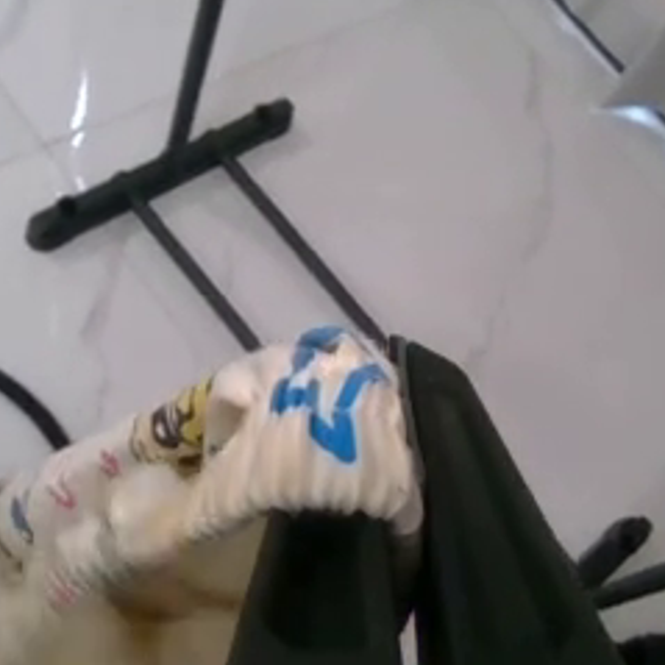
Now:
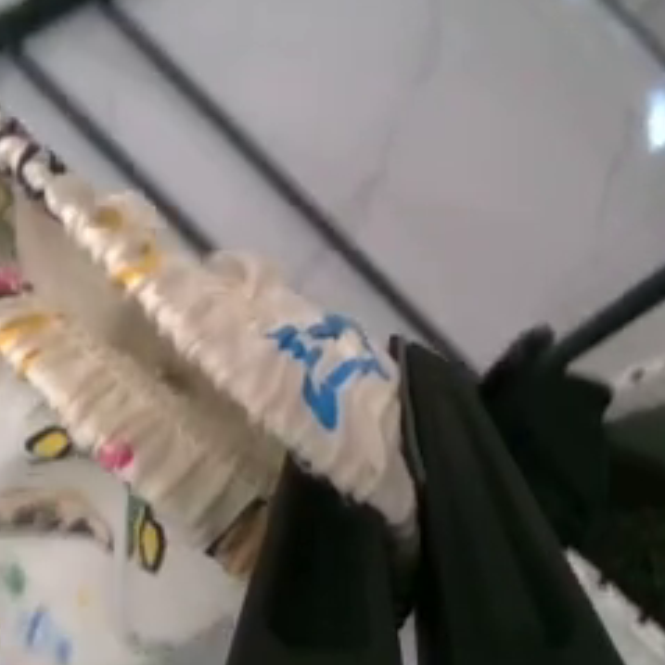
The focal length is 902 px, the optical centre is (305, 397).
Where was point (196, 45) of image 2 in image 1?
[315, 210]
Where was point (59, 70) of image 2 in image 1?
[182, 230]
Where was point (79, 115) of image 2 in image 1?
[198, 272]
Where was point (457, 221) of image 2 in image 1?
[559, 398]
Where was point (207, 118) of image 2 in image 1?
[320, 283]
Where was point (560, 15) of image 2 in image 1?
out of view
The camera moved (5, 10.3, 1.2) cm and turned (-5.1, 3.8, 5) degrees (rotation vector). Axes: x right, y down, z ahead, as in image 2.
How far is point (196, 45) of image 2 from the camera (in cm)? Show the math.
In image 1: (315, 210)
Lens distortion: small
Corrected for the turn = (315, 210) rotated by (5.1, -3.8, -5) degrees = (234, 127)
Parallax in y = 127 − 45 = 82 px
Pixels from centre = 127 − 397 = -270 px
Depth = (focal length × move down − pixels from centre × move ahead) / parallax = (902 × 10.3 − (-270) × 1.2) / 82 = (9290.6 − (-324)) / 82 = 9614.6 / 82 = 117.3 cm
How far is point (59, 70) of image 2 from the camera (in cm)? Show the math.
In image 1: (182, 230)
Lens distortion: small
Corrected for the turn = (182, 230) rotated by (5.1, -3.8, -5) degrees = (99, 157)
Parallax in y = 157 − 70 = 87 px
Pixels from centre = 157 − 397 = -240 px
Depth = (focal length × move down − pixels from centre × move ahead) / parallax = (902 × 10.3 − (-240) × 1.2) / 87 = (9290.6 − (-288)) / 87 = 9578.6 / 87 = 110.1 cm
